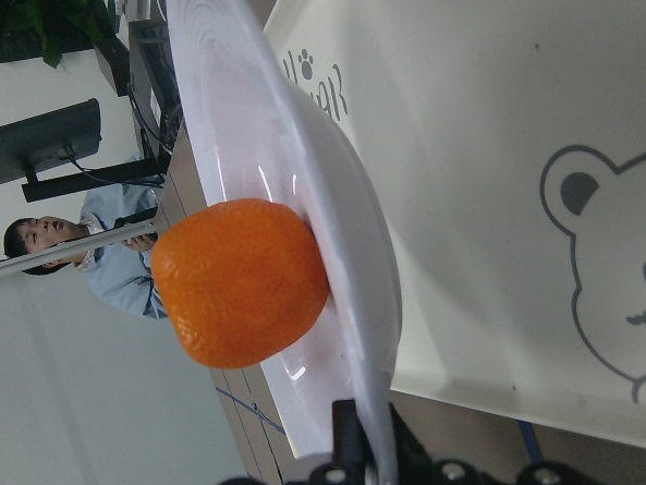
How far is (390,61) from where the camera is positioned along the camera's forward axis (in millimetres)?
254

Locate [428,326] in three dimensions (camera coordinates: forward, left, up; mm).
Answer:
(299, -63, -50)

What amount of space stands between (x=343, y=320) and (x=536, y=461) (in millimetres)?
194

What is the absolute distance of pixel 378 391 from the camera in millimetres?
119

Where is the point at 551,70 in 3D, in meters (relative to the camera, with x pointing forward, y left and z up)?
(0.176, -0.081, 0.061)

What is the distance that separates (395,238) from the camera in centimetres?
30.2

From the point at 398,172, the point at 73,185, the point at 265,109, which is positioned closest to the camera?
the point at 265,109

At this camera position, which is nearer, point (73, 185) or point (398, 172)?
point (398, 172)

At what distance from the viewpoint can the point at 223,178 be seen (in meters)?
0.263

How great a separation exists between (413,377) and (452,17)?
0.725 ft

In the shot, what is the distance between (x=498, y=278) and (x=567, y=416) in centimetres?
6.6

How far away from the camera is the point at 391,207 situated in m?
0.296

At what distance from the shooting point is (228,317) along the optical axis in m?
0.173

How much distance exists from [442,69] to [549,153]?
0.213 ft

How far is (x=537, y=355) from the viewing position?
0.226 meters

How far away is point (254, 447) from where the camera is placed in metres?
1.041

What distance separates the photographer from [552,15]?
6.66 inches

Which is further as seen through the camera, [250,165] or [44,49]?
[44,49]

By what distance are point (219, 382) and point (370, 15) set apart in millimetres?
1088

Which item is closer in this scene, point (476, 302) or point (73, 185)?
point (476, 302)

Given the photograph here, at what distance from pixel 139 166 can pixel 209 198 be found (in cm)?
97.9

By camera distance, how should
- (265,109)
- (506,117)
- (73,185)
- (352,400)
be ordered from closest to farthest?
1. (352,400)
2. (506,117)
3. (265,109)
4. (73,185)

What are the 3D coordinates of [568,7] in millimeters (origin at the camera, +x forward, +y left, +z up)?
(164, -81, 77)
